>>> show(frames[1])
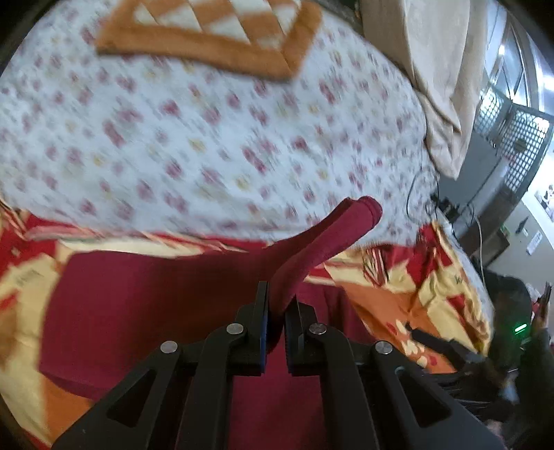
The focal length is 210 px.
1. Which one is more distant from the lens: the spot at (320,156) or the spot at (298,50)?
The spot at (320,156).
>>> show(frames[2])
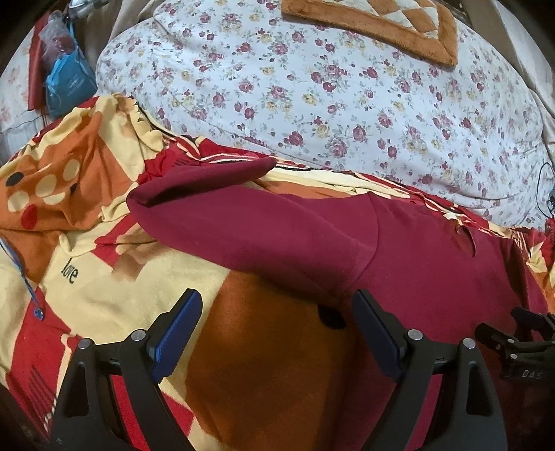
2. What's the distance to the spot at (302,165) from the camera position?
351 millimetres.
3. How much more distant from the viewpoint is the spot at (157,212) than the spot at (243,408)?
93 millimetres.
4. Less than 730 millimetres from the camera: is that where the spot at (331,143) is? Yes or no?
Yes.
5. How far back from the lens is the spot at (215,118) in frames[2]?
343 millimetres.
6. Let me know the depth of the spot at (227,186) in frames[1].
342 millimetres.
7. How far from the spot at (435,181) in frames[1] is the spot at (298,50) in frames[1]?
692 millimetres.
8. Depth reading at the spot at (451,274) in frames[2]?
174 millimetres.
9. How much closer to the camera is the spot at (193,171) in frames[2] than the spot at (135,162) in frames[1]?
63 millimetres.
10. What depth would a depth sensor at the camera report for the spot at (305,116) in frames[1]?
379 millimetres.
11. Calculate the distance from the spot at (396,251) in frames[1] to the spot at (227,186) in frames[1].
433 millimetres.
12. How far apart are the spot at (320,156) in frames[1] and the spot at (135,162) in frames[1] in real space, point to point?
356 millimetres.
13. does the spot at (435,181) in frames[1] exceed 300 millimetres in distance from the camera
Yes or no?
Yes.
